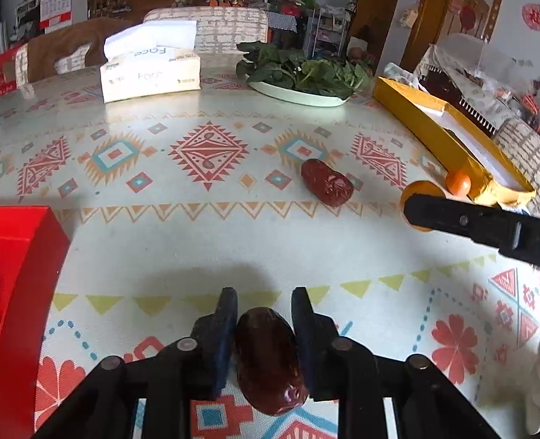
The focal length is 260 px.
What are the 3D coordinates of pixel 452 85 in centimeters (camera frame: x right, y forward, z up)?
(112.8, 112.4, 83.8)

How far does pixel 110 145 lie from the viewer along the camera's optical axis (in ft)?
0.704

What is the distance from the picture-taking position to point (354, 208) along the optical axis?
20.2 centimetres

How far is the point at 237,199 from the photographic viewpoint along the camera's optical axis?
0.188 meters

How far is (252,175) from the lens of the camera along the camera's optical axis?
209mm

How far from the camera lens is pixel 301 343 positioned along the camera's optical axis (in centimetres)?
8.6

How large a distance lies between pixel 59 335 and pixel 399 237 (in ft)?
0.808

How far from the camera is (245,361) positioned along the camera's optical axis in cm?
9.4

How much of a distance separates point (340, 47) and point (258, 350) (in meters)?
4.121

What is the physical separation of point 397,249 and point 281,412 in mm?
145

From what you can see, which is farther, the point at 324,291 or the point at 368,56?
the point at 368,56

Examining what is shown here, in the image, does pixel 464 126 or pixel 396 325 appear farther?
pixel 464 126

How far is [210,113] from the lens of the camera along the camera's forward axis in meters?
0.277

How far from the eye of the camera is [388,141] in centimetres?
30.5

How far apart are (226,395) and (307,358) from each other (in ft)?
0.183

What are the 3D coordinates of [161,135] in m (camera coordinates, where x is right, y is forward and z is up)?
(-0.109, 0.233, 0.085)

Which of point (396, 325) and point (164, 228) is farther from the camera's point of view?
point (164, 228)

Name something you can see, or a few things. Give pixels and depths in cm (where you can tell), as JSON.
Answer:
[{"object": "dark red date", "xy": [266, 360], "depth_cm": 9.1}, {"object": "table", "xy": [191, 238], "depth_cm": 15.8}, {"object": "red tray", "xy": [25, 281]}]
